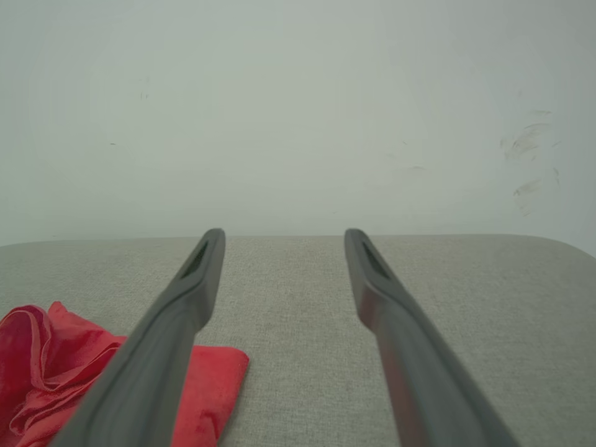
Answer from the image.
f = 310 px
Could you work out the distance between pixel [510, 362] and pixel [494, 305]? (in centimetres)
8 centimetres.
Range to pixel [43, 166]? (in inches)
28 inches.
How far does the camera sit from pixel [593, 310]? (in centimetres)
31 centimetres.
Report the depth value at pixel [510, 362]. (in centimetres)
26 centimetres.
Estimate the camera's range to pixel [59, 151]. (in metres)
0.69 metres.
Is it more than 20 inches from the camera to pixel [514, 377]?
No.
